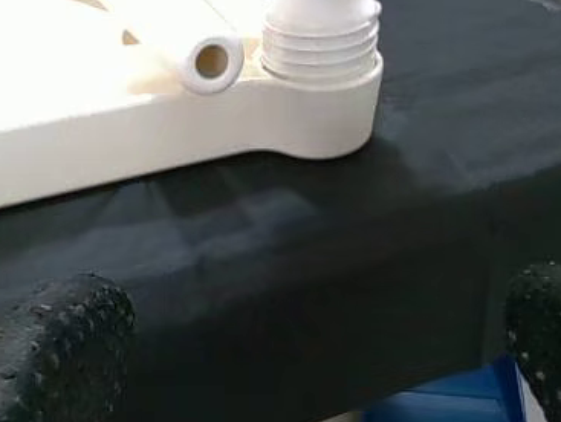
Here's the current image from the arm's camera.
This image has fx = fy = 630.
What's the distance to the spot at 64,170 from the camera position?
Answer: 251 millimeters
From the spot at 292,64, how far is the spot at 29,256?
Answer: 129 millimeters
depth from camera for the spot at 402,14
Answer: 414 millimeters
Which is farther out, the spot at 158,228 or the spot at 529,98?
Answer: The spot at 529,98
